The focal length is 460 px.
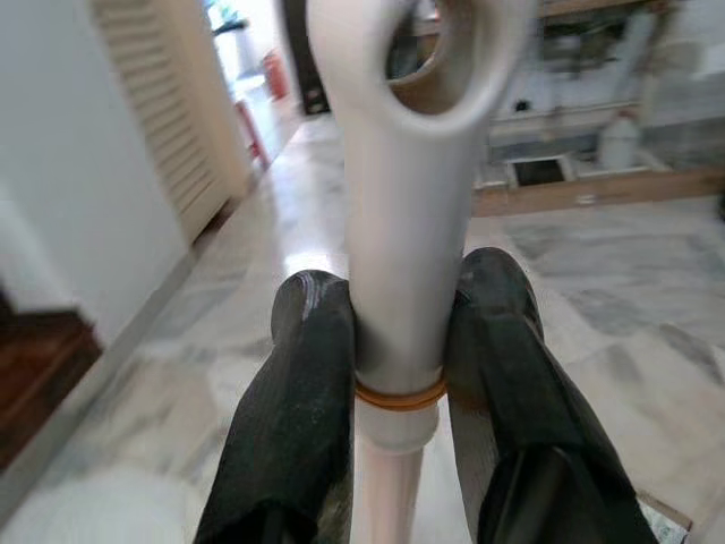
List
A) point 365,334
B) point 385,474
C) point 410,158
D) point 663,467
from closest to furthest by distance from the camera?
1. point 410,158
2. point 365,334
3. point 385,474
4. point 663,467

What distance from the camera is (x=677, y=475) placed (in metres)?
0.862

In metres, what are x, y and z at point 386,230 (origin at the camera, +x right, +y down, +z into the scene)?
(0.003, -0.006, 0.072)

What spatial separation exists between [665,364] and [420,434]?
3.821 feet

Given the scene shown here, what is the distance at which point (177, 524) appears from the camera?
3.011 feet

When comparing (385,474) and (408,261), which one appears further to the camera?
(385,474)

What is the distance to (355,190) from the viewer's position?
0.236ft

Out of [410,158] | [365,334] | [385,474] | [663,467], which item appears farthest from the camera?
[663,467]

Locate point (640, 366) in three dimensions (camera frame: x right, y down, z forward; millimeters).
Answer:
(630, 219, 1050)

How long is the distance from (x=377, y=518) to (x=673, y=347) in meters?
1.189

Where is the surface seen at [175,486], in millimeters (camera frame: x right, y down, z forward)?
(-409, 464, 988)

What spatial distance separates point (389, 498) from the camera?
132mm

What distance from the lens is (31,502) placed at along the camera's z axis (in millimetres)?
1010

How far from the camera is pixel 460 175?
0.223ft

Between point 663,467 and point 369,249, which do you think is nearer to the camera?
point 369,249

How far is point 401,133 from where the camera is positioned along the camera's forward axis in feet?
0.207

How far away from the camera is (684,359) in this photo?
1048 millimetres

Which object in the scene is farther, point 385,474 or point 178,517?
point 178,517

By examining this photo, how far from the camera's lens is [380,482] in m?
0.125

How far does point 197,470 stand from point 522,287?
43.01 inches

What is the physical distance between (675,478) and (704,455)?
8.0 cm

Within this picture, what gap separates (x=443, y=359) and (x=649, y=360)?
3.858ft

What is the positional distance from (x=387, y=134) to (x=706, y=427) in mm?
1139
